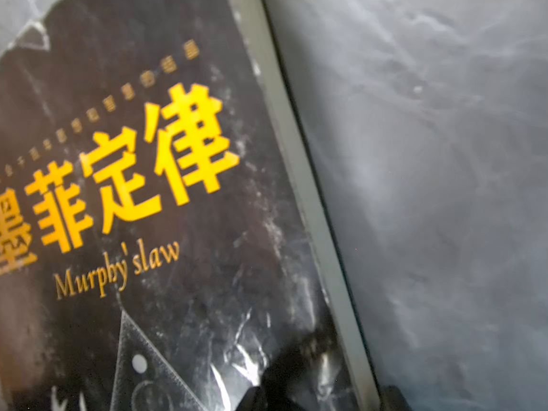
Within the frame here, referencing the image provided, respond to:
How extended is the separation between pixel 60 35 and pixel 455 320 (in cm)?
14.1

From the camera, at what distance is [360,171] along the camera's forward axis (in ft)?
0.295

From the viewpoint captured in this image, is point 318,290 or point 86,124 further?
point 86,124

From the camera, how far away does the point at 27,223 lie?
13.0 centimetres

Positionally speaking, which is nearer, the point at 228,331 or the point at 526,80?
the point at 526,80

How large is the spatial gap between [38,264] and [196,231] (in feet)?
0.239

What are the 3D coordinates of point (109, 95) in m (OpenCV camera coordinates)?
(-0.046, -0.030, 0.103)

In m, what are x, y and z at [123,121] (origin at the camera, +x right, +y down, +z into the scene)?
(-0.042, -0.023, 0.102)

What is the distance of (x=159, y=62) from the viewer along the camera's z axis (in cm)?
9.4

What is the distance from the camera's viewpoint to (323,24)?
3.57 inches

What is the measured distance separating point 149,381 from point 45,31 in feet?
0.356

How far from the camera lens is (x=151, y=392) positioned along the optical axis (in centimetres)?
11.1

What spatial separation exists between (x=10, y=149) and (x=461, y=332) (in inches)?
6.24

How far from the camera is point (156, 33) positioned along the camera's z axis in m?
0.093

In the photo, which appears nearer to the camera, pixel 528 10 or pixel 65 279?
pixel 528 10

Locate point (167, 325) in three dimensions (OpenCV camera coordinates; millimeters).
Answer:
(-32, 35, 104)

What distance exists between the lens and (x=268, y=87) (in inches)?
3.30

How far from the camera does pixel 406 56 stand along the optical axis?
0.082 meters

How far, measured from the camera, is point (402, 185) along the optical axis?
0.085m

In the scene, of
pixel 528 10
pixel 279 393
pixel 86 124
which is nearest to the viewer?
pixel 528 10

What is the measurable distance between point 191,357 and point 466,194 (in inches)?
3.60

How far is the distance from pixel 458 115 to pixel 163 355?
0.358 ft

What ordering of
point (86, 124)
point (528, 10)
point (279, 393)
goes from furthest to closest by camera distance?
point (86, 124) → point (279, 393) → point (528, 10)
